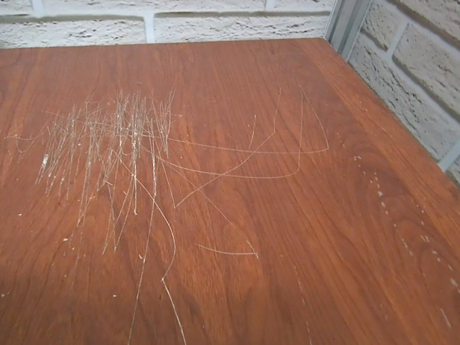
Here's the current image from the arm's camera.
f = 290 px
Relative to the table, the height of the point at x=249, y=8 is 2 cm.
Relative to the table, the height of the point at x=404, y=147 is 0 cm.
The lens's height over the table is 18 cm.
